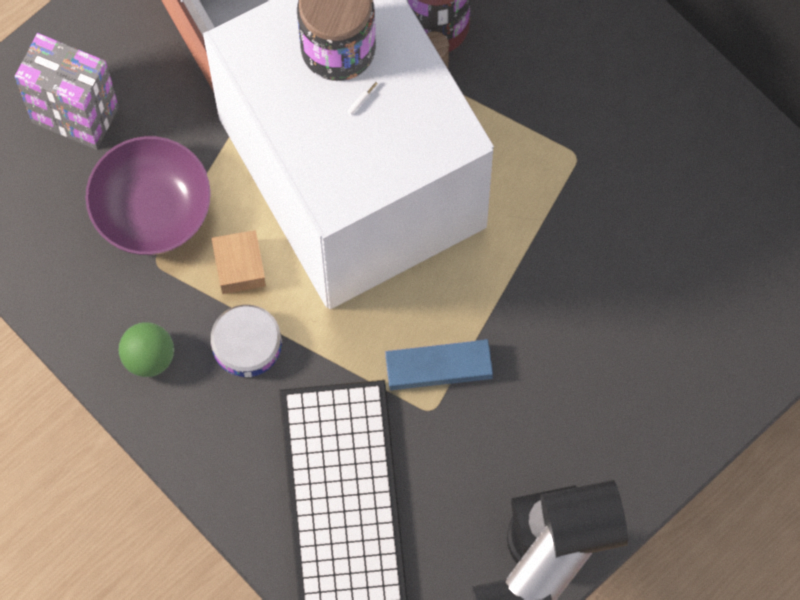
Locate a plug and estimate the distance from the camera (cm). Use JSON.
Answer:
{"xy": [361, 100], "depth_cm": 310.1}

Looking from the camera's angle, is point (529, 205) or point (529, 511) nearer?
point (529, 511)

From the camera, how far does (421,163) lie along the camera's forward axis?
10.124 feet

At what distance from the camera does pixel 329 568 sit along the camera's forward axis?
3206 millimetres

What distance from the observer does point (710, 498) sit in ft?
12.941

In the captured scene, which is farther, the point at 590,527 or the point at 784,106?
the point at 784,106

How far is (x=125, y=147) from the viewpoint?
3342 mm

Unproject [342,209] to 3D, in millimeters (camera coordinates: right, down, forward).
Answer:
(-66, -103, 3069)

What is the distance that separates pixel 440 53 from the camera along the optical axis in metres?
3.329

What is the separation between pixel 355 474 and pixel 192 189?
16.48 inches

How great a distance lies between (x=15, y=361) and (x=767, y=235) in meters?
1.238

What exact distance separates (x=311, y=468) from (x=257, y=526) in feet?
0.312

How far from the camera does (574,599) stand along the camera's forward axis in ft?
10.535

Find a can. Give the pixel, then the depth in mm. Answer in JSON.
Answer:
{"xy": [246, 340], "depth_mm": 3272}

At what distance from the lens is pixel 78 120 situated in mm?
3303

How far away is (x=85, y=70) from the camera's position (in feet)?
10.667

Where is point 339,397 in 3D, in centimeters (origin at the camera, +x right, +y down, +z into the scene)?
(-7.4, 11.8, 326.9)

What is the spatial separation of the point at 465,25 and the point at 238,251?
409 millimetres

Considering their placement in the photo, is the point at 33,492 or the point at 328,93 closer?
the point at 328,93
